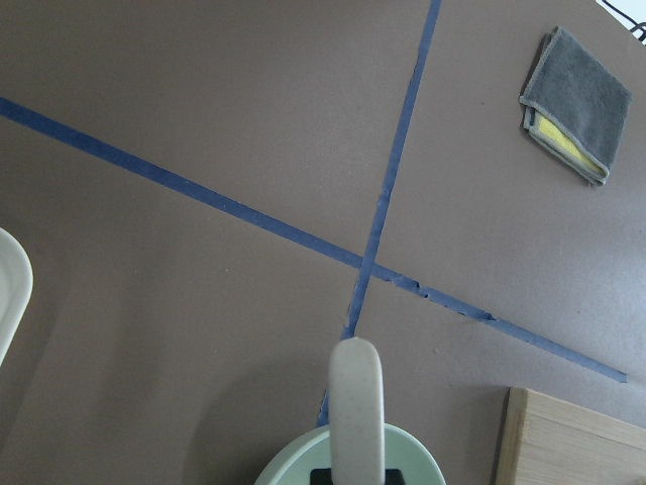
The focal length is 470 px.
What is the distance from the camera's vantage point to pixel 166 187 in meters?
0.292

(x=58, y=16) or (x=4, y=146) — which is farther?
(x=58, y=16)

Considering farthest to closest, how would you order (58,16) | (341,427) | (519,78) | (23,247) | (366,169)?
(519,78), (366,169), (58,16), (23,247), (341,427)

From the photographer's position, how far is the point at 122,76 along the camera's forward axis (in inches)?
11.37

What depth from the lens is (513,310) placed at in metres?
0.414

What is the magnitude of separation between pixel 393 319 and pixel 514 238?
15.2cm

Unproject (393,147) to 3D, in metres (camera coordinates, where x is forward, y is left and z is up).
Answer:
(0.376, -0.056, 0.079)

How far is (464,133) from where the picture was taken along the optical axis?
1.359ft

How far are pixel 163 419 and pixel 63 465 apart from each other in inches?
2.12

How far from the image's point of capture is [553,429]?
39.6cm

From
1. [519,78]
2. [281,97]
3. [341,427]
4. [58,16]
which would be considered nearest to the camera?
[341,427]

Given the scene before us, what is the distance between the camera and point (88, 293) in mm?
265

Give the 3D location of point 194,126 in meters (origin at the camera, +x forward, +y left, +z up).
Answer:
(0.305, 0.084, 0.077)

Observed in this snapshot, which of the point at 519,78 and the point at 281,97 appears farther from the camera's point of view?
the point at 519,78

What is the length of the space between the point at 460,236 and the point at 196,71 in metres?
0.243

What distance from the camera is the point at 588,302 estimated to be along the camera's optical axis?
463 mm

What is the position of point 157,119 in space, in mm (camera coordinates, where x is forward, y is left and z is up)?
(295, 104, 79)

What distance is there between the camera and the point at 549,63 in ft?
1.526

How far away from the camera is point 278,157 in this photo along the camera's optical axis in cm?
32.9

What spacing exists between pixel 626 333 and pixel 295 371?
0.372 meters

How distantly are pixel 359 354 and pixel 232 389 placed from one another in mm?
182

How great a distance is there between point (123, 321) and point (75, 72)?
0.150 meters

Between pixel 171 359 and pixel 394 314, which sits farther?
pixel 394 314
